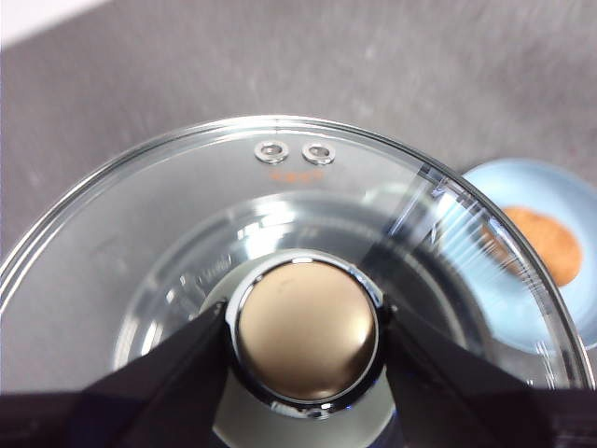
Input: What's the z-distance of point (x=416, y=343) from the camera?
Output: 98 millimeters.
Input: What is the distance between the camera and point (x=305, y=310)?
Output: 109 millimeters.
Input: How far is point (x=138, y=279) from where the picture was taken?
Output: 192 millimeters.
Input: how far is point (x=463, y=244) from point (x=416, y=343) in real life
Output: 105 millimeters.
